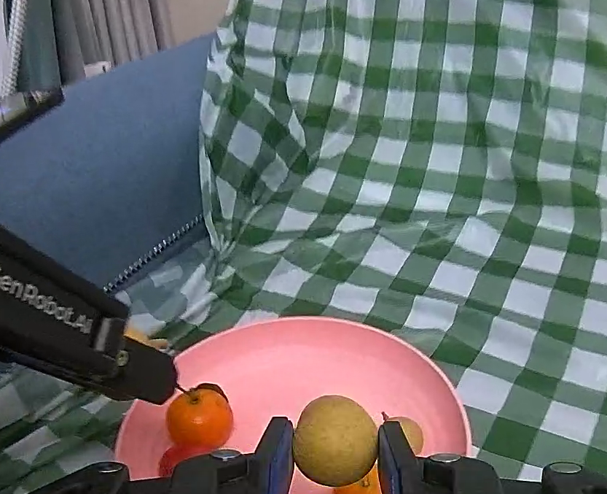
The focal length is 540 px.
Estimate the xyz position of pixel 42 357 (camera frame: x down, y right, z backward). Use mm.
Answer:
(23, -59, -110)

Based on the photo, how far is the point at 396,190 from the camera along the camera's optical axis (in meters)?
0.544

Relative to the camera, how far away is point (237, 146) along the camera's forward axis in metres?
0.506

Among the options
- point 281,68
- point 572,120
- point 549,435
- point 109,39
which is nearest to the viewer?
point 549,435

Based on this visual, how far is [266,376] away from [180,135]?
228 mm

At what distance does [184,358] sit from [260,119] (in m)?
0.268

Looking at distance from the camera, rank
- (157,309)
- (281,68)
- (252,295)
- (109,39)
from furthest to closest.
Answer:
(109,39) → (281,68) → (252,295) → (157,309)

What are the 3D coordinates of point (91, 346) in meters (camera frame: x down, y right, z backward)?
(0.023, -0.051, -0.122)

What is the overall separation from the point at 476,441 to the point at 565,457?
0.055 meters

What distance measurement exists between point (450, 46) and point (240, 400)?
0.434 metres

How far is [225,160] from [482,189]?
250mm

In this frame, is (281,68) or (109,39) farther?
(109,39)

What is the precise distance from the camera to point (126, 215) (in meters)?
0.415

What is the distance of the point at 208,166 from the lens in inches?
18.18

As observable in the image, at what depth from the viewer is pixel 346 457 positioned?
125 mm

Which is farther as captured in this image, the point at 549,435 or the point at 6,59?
the point at 6,59

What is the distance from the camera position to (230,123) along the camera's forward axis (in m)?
0.498

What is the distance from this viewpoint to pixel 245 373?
347 mm

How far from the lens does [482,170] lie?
52.7cm

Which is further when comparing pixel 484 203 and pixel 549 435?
pixel 484 203

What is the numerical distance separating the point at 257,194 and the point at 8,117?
25.2 centimetres

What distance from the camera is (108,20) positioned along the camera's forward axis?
891 mm

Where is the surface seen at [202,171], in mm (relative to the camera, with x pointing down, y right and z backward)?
(-66, -86, -461)
